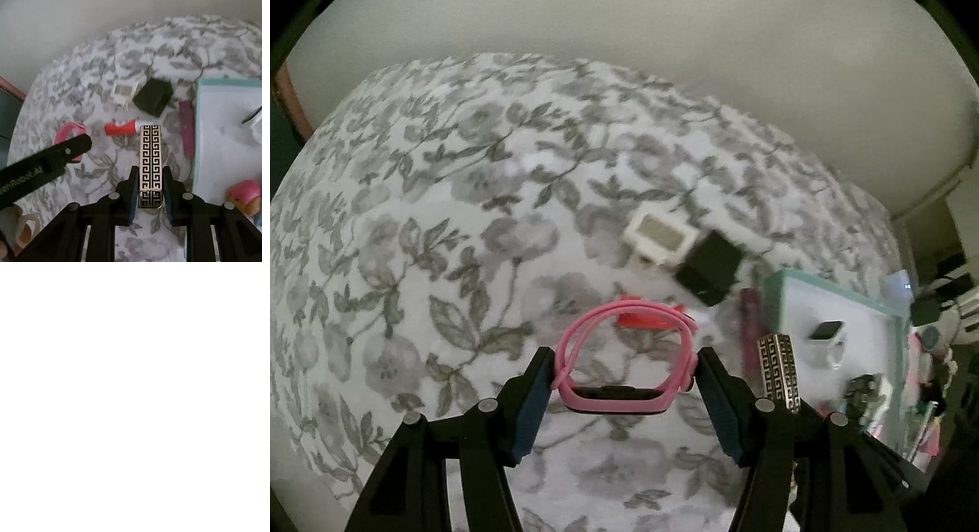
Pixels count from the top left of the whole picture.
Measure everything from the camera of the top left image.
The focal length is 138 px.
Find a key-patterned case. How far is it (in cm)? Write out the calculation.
Location: (149, 150)
Opposite edges: (139, 166), (162, 166)
Apparent size = 162 - 139 = 23 px
True size ≈ 1.8 cm
Depth = focal length × true size / apparent size = 138 × 1.8 / 23 = 10.8 cm
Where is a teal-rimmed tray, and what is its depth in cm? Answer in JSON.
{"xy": [197, 133], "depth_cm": 15.1}
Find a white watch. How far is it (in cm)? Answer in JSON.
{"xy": [260, 128], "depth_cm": 14.5}
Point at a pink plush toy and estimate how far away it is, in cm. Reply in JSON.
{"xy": [244, 193], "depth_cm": 10.4}
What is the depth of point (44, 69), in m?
0.535
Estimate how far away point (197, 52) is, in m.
0.213
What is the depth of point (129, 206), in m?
0.071
